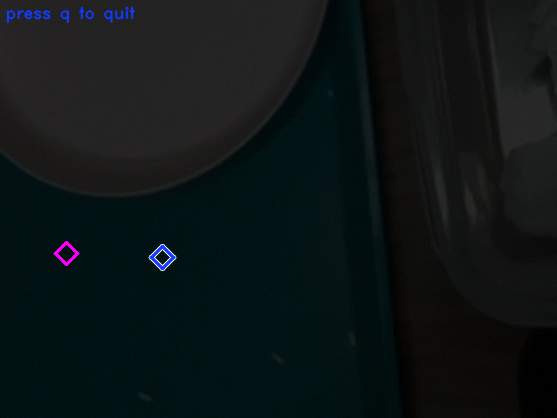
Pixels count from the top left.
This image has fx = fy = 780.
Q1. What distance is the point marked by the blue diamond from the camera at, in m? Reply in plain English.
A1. Maybe 0.337 m.

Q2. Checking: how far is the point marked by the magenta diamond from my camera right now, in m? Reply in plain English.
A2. 0.351 m from the camera.

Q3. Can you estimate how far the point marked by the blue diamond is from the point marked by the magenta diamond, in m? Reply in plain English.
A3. Roughly 0.049 m in a straight line.

